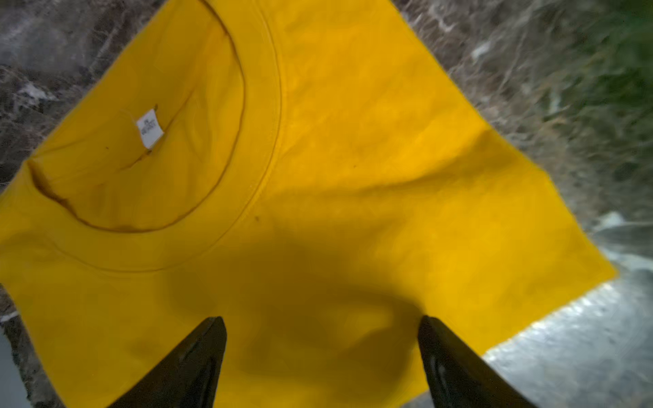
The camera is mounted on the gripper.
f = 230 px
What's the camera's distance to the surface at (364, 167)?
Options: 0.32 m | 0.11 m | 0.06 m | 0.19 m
0.11 m
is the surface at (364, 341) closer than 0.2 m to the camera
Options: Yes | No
Yes
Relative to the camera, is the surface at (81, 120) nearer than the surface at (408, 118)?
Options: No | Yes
No
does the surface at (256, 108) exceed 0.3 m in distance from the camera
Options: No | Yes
No
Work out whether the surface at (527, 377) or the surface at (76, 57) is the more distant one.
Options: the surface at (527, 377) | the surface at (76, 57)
the surface at (76, 57)
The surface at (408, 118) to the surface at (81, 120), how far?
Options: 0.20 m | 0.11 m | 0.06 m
0.20 m
